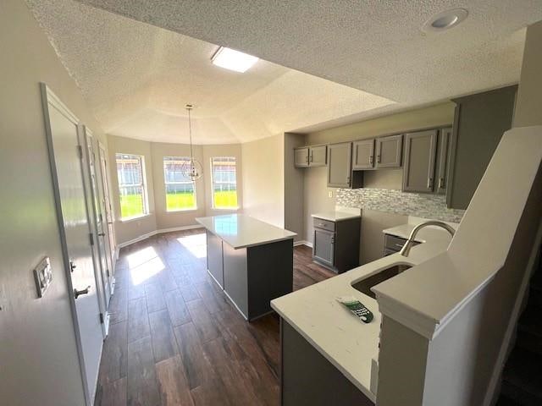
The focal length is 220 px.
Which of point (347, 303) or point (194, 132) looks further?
point (194, 132)

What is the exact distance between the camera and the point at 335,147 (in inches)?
148

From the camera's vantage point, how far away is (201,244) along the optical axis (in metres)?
5.14

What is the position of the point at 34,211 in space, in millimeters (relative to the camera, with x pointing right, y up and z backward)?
(-1066, -40, -997)

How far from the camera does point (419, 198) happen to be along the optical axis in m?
3.09

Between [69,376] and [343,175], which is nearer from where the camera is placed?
[69,376]

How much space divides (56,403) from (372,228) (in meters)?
3.83

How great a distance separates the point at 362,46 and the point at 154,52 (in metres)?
1.98

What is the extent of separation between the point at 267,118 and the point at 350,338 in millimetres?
4063

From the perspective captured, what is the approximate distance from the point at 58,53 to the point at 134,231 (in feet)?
14.4

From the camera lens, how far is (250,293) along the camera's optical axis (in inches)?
96.7

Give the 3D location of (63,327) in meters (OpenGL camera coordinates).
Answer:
(-1.14, -0.69, -1.21)

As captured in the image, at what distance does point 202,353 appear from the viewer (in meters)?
2.06

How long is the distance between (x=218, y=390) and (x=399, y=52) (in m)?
2.80

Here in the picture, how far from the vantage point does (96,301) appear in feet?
6.86

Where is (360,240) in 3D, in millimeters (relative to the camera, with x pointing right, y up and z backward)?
(1575, -664, -3898)

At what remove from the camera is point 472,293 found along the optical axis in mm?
685

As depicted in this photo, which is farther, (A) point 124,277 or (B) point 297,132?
(B) point 297,132

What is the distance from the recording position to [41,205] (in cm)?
108

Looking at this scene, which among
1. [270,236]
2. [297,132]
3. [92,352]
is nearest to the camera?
[92,352]

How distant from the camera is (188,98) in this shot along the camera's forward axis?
376cm

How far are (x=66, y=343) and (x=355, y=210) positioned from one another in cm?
384

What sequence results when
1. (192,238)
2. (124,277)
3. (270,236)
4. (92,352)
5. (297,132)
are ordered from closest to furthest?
(92,352)
(270,236)
(124,277)
(297,132)
(192,238)
